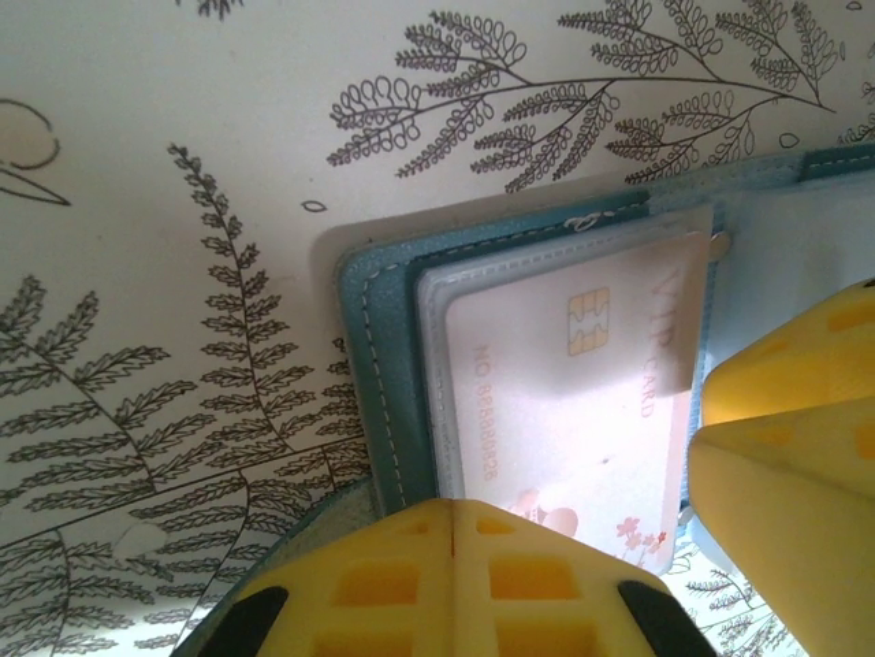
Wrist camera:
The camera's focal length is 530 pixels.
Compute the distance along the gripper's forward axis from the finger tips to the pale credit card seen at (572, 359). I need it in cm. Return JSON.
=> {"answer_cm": 1.2}
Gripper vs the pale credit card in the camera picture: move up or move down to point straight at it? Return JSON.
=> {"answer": "up"}
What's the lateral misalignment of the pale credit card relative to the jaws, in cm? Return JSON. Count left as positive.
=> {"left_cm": -2.1}
